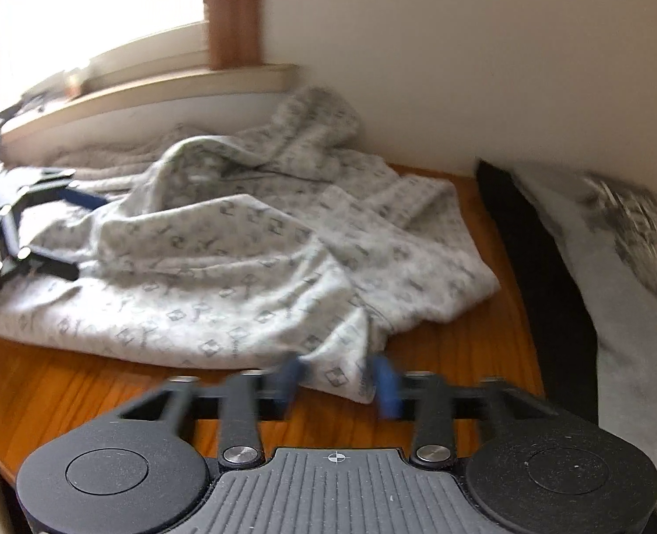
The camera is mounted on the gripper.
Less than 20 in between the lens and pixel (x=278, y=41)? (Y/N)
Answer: Y
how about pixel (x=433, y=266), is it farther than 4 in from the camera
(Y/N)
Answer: Y
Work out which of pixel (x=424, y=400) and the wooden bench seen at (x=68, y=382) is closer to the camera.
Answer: pixel (x=424, y=400)
